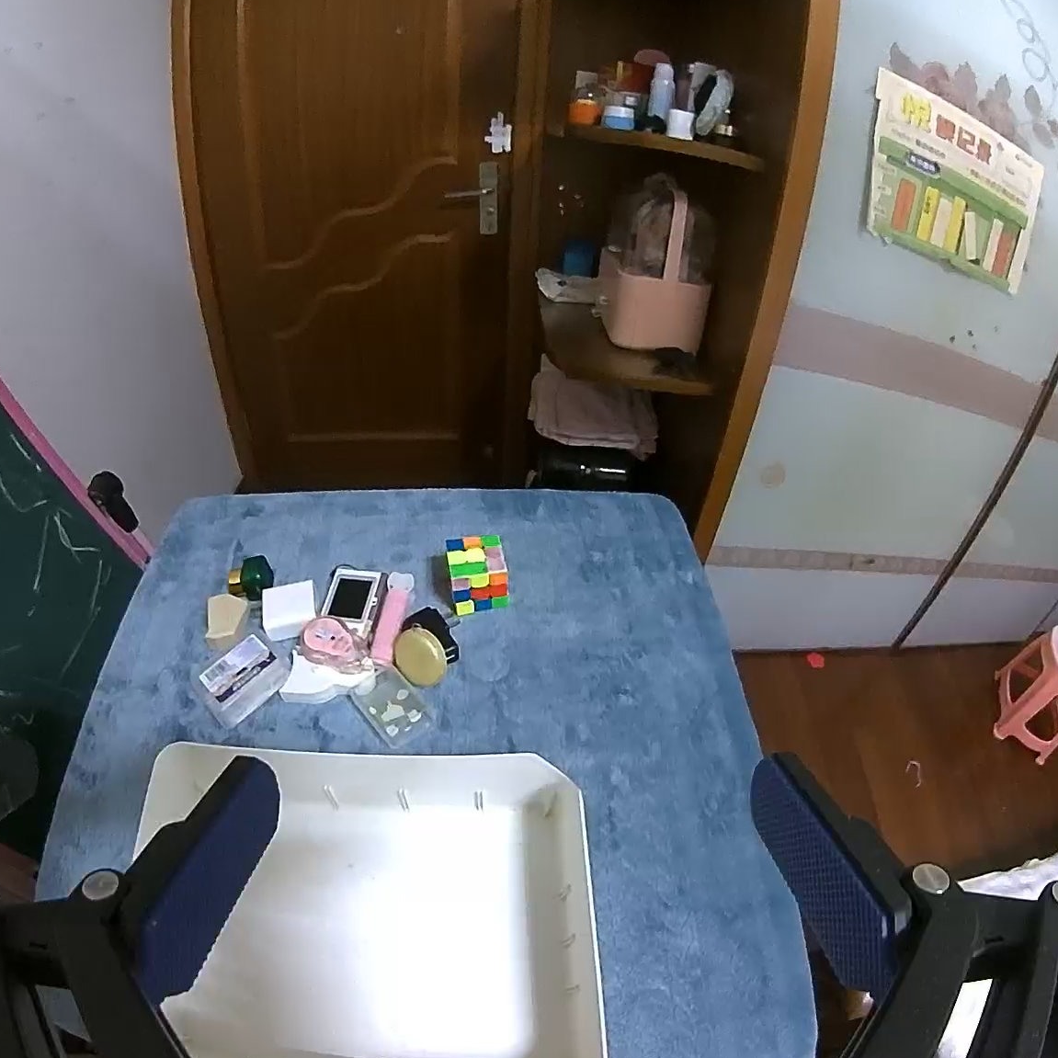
The answer for where the colour cube at (474, 557) is vertically in the image relative to the white tray at (403, 960) is up.
Camera depth of the colour cube at (474, 557) relative to the pink basket at (648, 312): closer.
Moving the green chalkboard at (36, 553) over to the white tray at (403, 960) requires a horizontal shift in the frame to the right.
The answer for where the green chalkboard at (36, 553) is vertically in the image relative to the white tray at (403, 960) is up.
To reach the pink basket at (648, 312), the colour cube at (474, 557) would have to move horizontally in the image, toward the right.
toward the pink basket at (648, 312), the camera-relative depth direction for the white tray at (403, 960): farther
the depth move for the green chalkboard at (36, 553) to reach the pink basket at (648, 312), relative to the camera, is farther
Sliding the pink basket at (648, 312) over to the white tray at (403, 960) would move it in the image in this vertical direction: down.
